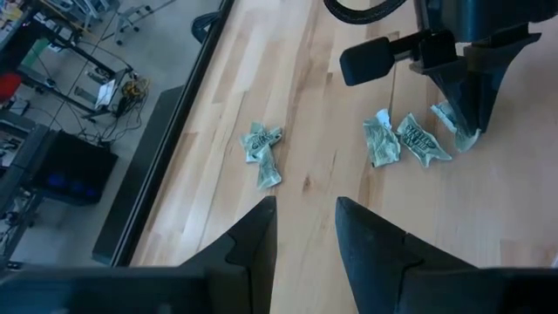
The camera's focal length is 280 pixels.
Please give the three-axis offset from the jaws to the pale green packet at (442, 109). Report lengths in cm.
right by 14.0 / up by 1.0 / forward by 16.7

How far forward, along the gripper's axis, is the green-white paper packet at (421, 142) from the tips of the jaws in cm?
15.1

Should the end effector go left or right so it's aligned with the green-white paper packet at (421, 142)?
right

